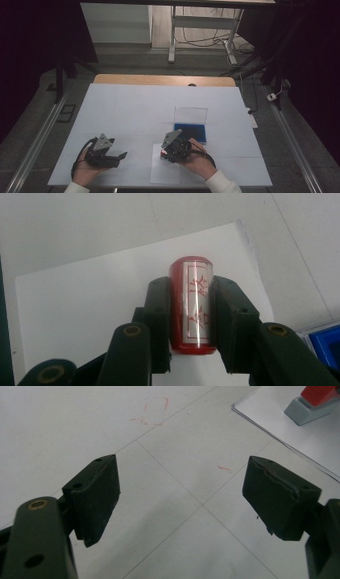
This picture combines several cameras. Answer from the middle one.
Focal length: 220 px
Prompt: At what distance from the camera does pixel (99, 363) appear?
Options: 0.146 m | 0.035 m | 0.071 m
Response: 0.071 m

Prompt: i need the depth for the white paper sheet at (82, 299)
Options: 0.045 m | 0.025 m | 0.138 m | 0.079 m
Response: 0.138 m

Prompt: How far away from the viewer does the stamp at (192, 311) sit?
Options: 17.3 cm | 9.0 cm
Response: 9.0 cm

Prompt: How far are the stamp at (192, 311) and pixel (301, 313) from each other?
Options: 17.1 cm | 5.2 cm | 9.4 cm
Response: 9.4 cm

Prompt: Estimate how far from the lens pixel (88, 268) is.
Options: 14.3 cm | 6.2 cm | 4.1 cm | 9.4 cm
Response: 14.3 cm

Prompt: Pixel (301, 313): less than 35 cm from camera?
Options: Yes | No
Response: Yes

